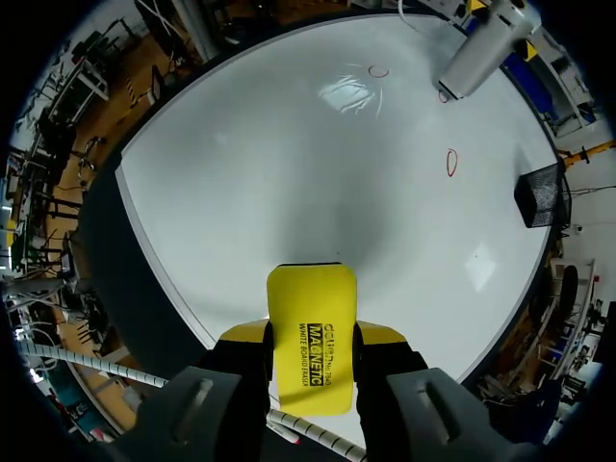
If you measured straight from the yellow eraser seen at (x=310, y=347) to pixel (x=232, y=140) with a ruler, what would you get? Use inches. Answer in JSON.
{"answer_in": 8.1}
Pixel (x=240, y=188) from pixel (x=141, y=203), distance? Use inches. Answer in JSON.
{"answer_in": 5.6}
Distance of the yellow eraser seen at (x=310, y=347) from the lens? Use inches. Answer in JSON.
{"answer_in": 3.7}
how far away is pixel (x=232, y=140) from the camera in this shot
Use inches. Answer in JSON.
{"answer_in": 7.4}
Is the separation between pixel (x=141, y=203) and the camera under 3.2 inches? Answer in JSON.
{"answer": false}
what is distance between pixel (x=145, y=218) and pixel (x=417, y=82)
Use inches. Answer in JSON.
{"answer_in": 15.8}
Guess how far pixel (x=457, y=288) is from the lens. Use inches. Answer in JSON.
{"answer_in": 7.4}
In this picture, how far from the camera is pixel (x=240, y=188)? Use inches. Answer in JSON.
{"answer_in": 7.3}
